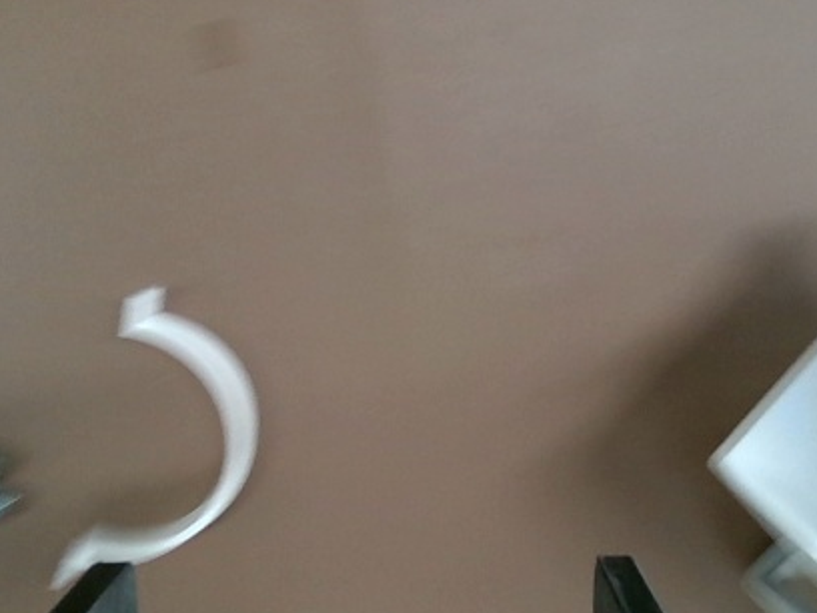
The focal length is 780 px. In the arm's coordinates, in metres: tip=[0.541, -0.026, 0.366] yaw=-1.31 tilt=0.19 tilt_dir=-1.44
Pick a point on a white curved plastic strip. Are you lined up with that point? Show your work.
White curved plastic strip: pixel (183, 339)
Going straight down, the gripper lands at: (299, 315)
Error right in the picture ≈ -0.078 m
Error up in the picture ≈ -0.011 m
Picture right, in the arm's axes = (cos(yaw), sin(yaw)) = (cos(-1.31), sin(-1.31)) = (0.258, -0.966)
Picture up, in the arm's axes = (-sin(yaw), cos(yaw)) = (0.966, 0.258)
Move = error right * picture right + error up * picture up = -0.078 * (0.258, -0.966) + (-0.011) * (0.966, 0.258) = (-0.031, 0.073) m
New position = tip + move = (0.541, -0.026) + (-0.031, 0.073) = (0.510, 0.047) m
Distance to move = sqrt((-0.031)^2 + 0.073^2) = 0.079 m
Lined up (within 0.02 m)? 0.079 >= 0.02, so no
